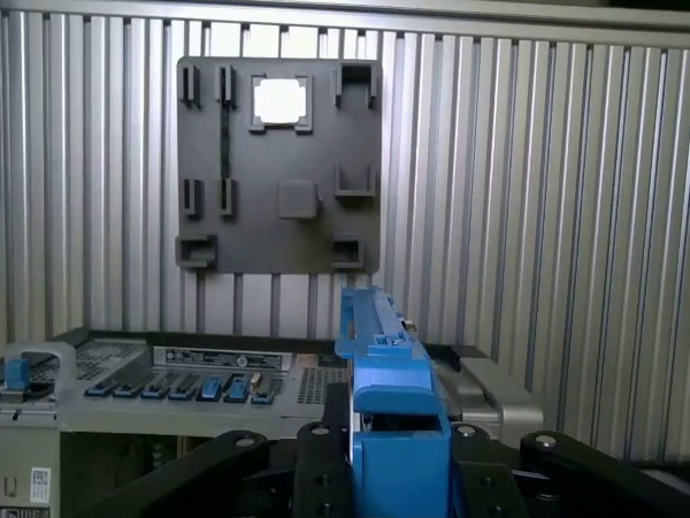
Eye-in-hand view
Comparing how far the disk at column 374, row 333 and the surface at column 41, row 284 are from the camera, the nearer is the disk at column 374, row 333.
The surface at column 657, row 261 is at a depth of 0.492 m.
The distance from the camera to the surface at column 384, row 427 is 0.111 m.
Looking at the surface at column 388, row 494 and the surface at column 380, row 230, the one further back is the surface at column 380, row 230.
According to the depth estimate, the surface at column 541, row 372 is 0.492 m from the camera.
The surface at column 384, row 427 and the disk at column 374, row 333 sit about 0.045 m from each other.
